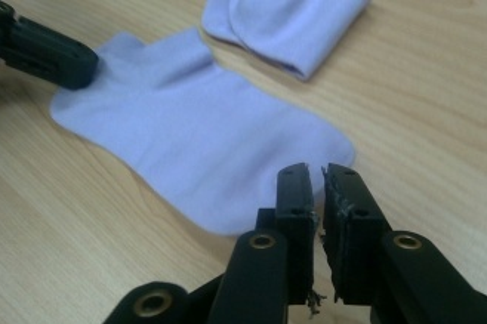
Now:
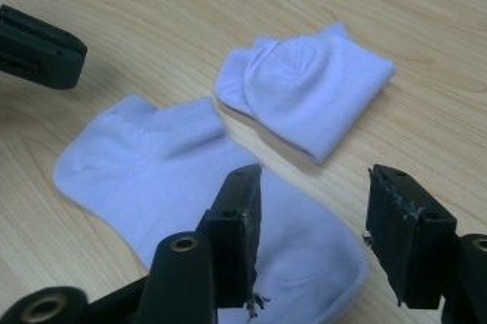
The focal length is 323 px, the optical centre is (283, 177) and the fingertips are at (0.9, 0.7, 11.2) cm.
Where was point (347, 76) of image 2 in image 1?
out of view
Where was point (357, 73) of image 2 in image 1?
out of view
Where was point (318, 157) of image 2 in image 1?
[305, 71]
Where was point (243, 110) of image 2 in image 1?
[230, 38]
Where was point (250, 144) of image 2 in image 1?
[239, 69]
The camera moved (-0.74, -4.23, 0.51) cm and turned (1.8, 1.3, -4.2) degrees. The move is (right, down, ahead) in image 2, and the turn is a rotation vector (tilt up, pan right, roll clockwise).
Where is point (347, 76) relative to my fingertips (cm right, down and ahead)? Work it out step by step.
In image 1: out of view, so can't triangulate
Estimated depth ≈ 20.0 cm
Right of the camera = (x − centre x) × depth ÷ focal length = (347 − 283) × 20.0 ÷ 323 = 4.0 cm
Down from the camera = (y − centre y) × depth ÷ focal length = (76 − 177) × 20.0 ÷ 323 = -6.3 cm
From the fingertips = (right, down, depth) − fingertips = (4.0, -6.3, 20.0) − (0.9, 0.7, 11.2) = (3.1, -7.0, 8.8) cm
Between the fingers? no
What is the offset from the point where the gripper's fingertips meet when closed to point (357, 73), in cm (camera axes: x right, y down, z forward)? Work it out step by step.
In image 1: out of view, so can't triangulate
Estimated depth ≈ 20.1 cm
Right of the camera = (x − centre x) × depth ÷ focal length = (357 − 283) × 20.1 ÷ 323 = 4.6 cm
Down from the camera = (y − centre y) × depth ÷ focal length = (73 − 177) × 20.1 ÷ 323 = -6.5 cm
From the fingertips = (right, down, depth) − fingertips = (4.6, -6.5, 20.1) − (0.9, 0.7, 11.2) = (3.7, -7.2, 8.9) cm
Between the fingers? no
